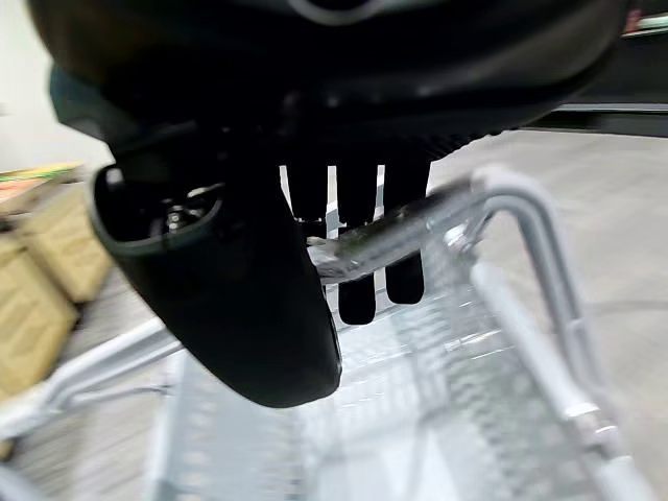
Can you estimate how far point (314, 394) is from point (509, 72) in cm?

approximately 8.6 cm

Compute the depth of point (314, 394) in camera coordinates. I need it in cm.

approximately 9.1 cm

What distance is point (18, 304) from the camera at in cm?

approximately 119.7 cm

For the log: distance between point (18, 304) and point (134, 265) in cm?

approximately 165.0 cm

